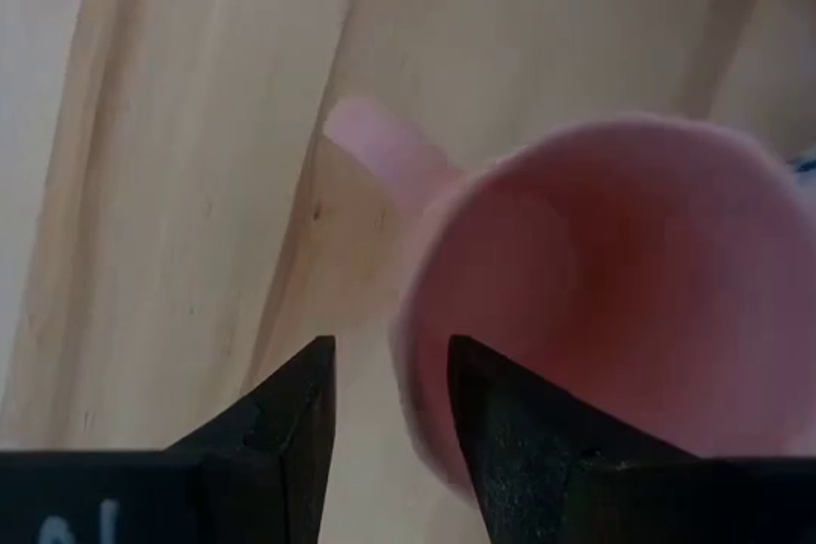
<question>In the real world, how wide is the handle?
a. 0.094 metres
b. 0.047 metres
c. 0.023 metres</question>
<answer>c</answer>
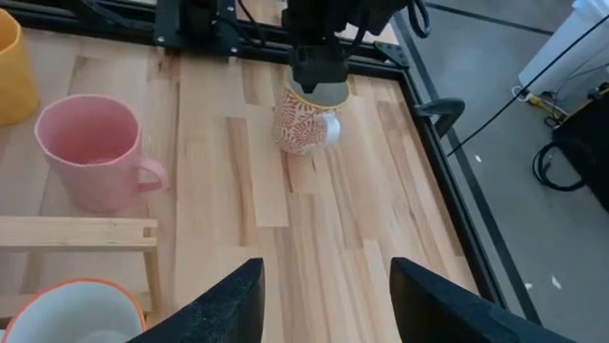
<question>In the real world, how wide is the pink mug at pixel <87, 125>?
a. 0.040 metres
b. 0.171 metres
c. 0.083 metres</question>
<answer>c</answer>
